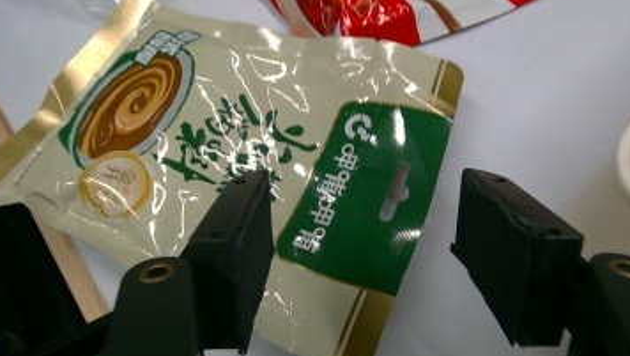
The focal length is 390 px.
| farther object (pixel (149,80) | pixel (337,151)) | pixel (149,80) |
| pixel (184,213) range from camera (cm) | 15.1 |
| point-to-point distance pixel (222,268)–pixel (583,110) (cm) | 17.5 |
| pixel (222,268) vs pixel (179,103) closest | pixel (222,268) |
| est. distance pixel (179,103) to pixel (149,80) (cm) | 2.3 |
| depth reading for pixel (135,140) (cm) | 16.3 |
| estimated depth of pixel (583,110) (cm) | 16.7 |
